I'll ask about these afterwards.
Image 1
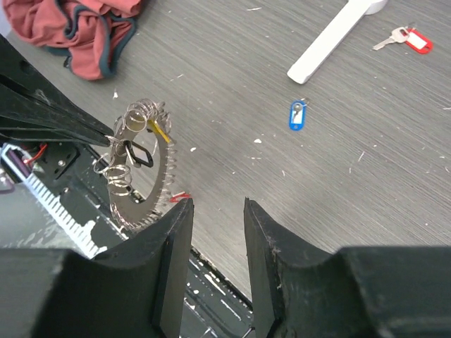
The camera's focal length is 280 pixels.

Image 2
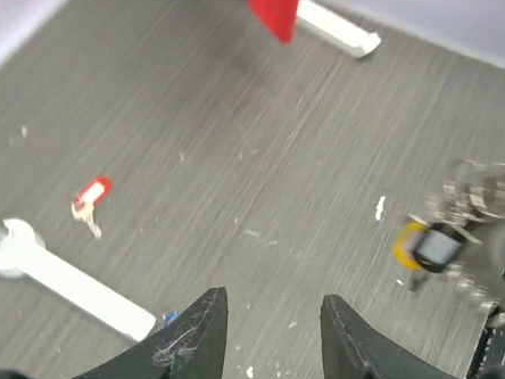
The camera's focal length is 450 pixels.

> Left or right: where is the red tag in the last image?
left
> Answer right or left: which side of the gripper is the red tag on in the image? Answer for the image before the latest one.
right
